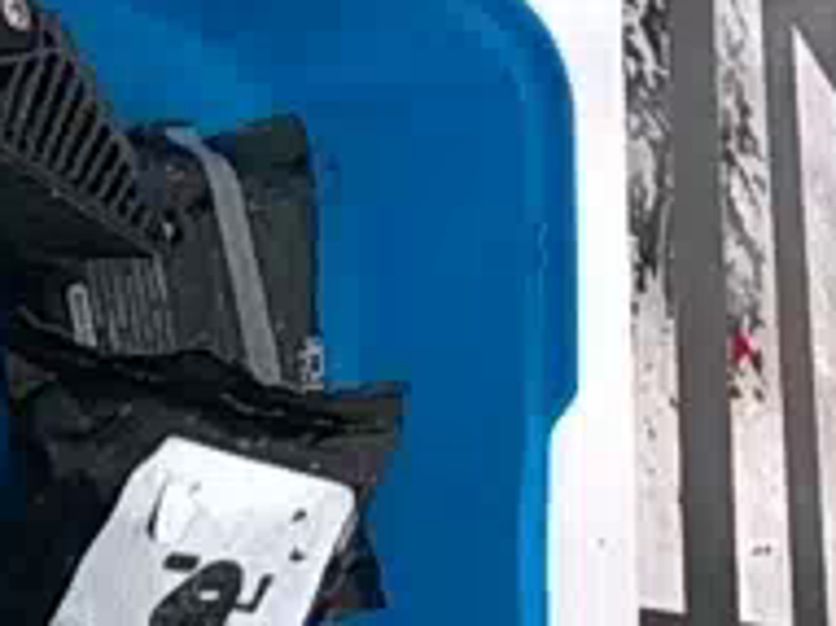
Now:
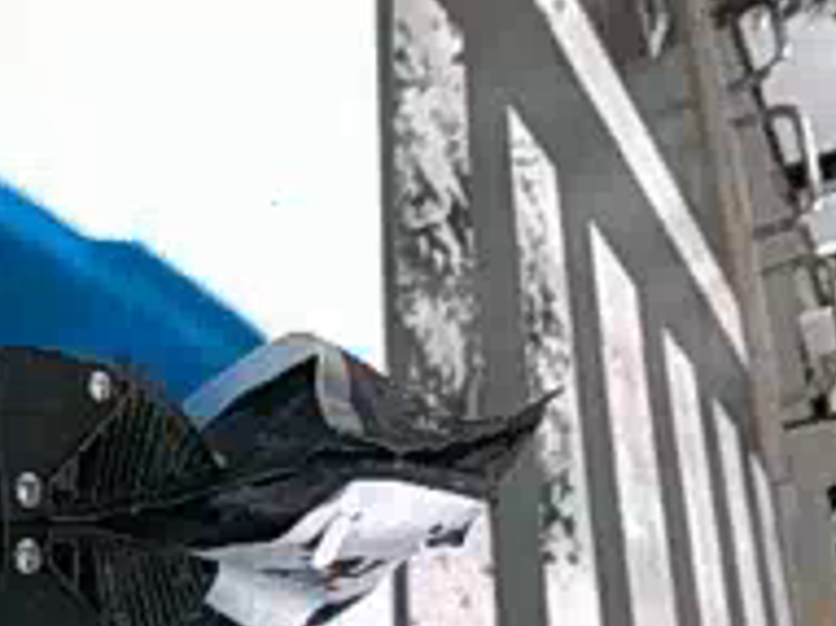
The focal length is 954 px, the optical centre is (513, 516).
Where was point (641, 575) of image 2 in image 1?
[829, 416]
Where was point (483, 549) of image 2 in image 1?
[669, 379]
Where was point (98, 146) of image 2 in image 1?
out of view
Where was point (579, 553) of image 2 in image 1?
[766, 391]
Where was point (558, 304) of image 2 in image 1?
[754, 119]
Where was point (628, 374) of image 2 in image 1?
[827, 200]
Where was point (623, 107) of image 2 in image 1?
out of view
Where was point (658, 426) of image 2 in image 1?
out of view
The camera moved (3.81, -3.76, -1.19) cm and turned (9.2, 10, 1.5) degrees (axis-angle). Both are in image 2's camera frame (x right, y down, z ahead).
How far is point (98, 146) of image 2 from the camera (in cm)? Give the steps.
In image 1: out of view, so can't triangulate
Estimated depth: about 38.0 cm
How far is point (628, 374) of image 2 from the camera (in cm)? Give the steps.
In image 1: (827, 200)
Lens distortion: small
With the camera's turn undone = (827, 200) rotated by (-9.2, -10, -1.5) degrees = (637, 366)
Parallax in x = 637 - 628 = 9 px, too small to triangulate
Estimated depth: about 385.4 cm
